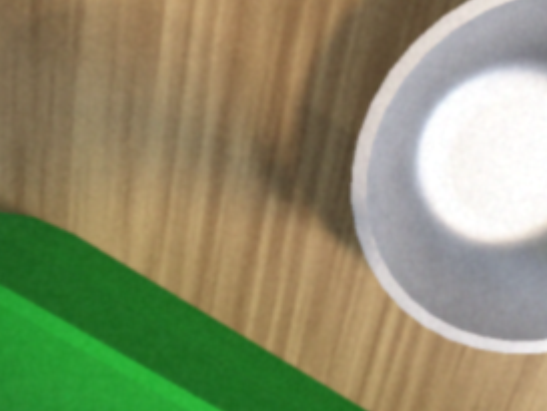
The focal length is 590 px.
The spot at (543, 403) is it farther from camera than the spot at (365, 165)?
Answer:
yes
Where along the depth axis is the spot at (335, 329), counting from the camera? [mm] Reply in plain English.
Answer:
Roughly 163 mm from the viewpoint.
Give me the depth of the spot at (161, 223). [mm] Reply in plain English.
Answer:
I'd estimate 158 mm.
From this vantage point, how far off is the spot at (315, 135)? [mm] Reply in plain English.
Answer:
Somewhere near 149 mm.
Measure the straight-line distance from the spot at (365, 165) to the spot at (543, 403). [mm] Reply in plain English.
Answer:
The distance is about 98 mm.
